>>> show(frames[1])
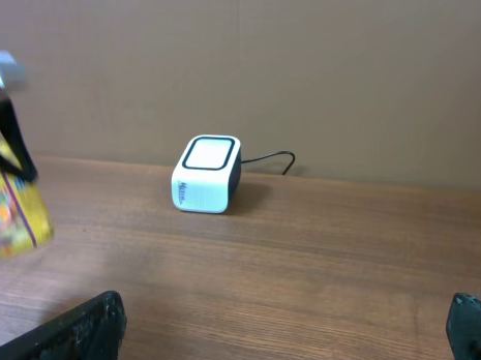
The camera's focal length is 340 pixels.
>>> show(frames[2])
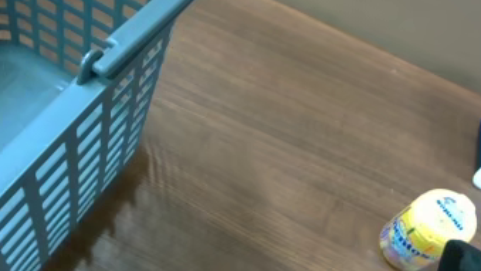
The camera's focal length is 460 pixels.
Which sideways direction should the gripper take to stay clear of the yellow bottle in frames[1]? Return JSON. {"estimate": "right"}
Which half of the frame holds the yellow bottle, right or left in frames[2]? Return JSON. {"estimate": "right"}
